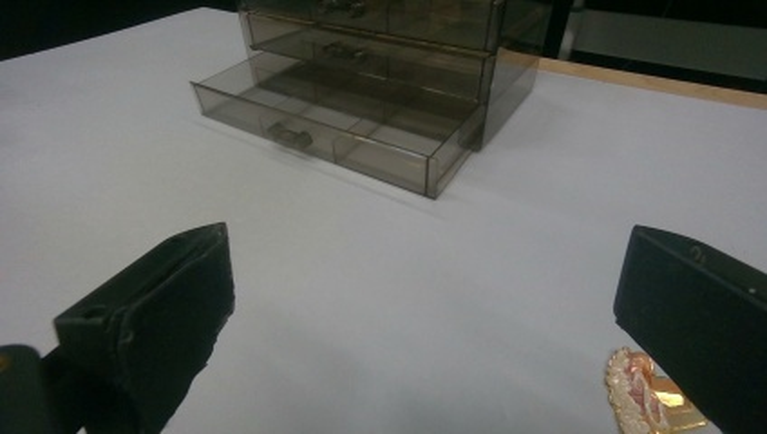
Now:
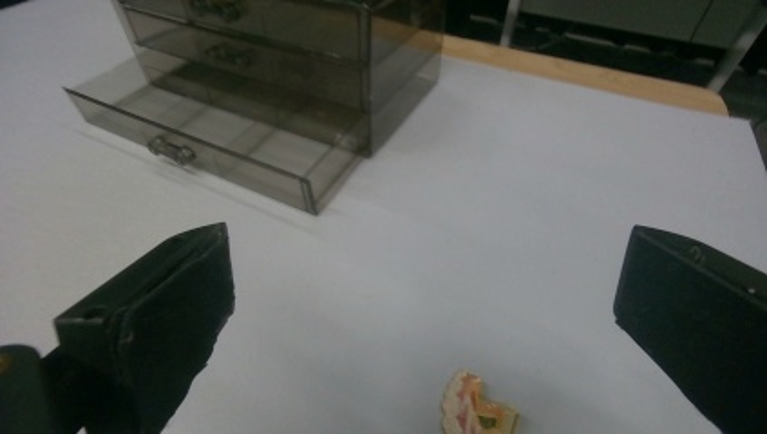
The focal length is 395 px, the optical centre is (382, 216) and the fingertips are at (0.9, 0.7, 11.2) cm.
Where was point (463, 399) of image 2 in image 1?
[634, 375]
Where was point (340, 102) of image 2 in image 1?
[454, 95]
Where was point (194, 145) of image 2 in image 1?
[314, 129]
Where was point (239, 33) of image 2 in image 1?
[361, 30]
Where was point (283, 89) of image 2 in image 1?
[393, 84]
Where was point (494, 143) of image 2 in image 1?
[604, 143]
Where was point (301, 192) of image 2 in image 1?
[424, 172]
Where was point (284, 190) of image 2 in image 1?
[398, 176]
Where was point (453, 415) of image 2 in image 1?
[624, 390]
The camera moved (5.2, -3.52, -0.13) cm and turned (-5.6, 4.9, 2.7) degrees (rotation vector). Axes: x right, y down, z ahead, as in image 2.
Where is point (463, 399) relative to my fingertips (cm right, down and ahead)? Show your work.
Same point in image 1: (634, 375)
Lens distortion: small
With the camera's turn undone = (634, 375) rotated by (5.6, -4.9, -2.7) degrees = (588, 315)
Shift in x = 588 - 463 = 125 px
Pixels from centre = 588 - 382 = 206 px
Depth = (focal length * move right - pixels from centre * move ahead) / shift = (395 * 5.2 - 206 * (-0.13)) / 125 = (2054 - (-26.78)) / 125 = 2080.78 / 125 = 16.6 cm
Right of the camera = (x - centre x) * depth / focal length = (463 - 382) * 16.6 / 395 = 3.4 cm
Down from the camera = (y - centre y) * depth / focal length = (399 - 216) * 16.6 / 395 = 7.7 cm
Offset = (right, down, depth) - fingertips = (3.4, 7.7, 16.6) - (0.9, 0.7, 11.2) = (2.5, 7.0, 5.4) cm
If I closed now, would that point be between the fingertips? no
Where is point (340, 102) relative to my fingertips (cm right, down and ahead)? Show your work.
Same point in image 1: (454, 95)
Lens distortion: small
With the camera's turn undone = (454, 95) rotated by (5.6, -4.9, -2.7) degrees = (415, 50)
Shift in x = 415 - 340 = 75 px
Pixels from centre = 415 - 382 = 33 px
Depth = (focal length * move right - pixels from centre * move ahead) / shift = (395 * 5.2 - 33 * (-0.13)) / 75 = (2054 - (-4.29)) / 75 = 2058.29 / 75 = 27.4 cm
Right of the camera = (x - centre x) * depth / focal length = (340 - 382) * 27.4 / 395 = -2.9 cm
Down from the camera = (y - centre y) * depth / focal length = (102 - 216) * 27.4 / 395 = -7.9 cm
Offset = (right, down, depth) - fingertips = (-2.9, -7.9, 27.4) - (0.9, 0.7, 11.2) = (-3.8, -8.6, 16.2) cm
If I closed now, would that point be between the fingertips? no
